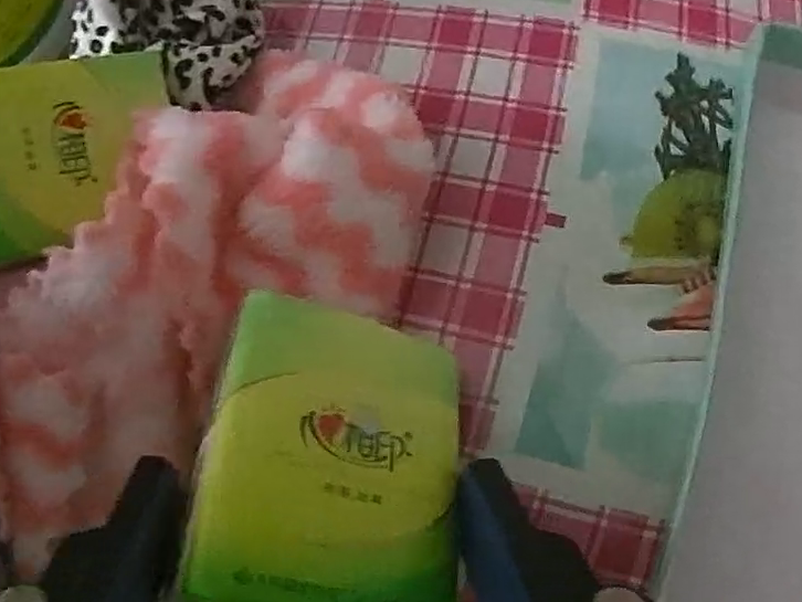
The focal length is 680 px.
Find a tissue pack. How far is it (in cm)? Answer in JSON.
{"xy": [320, 539], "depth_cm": 10.1}
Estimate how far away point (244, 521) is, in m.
0.099
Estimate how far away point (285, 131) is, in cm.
13.9
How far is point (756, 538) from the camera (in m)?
0.116
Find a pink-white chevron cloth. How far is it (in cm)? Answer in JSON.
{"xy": [296, 190], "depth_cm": 13.2}
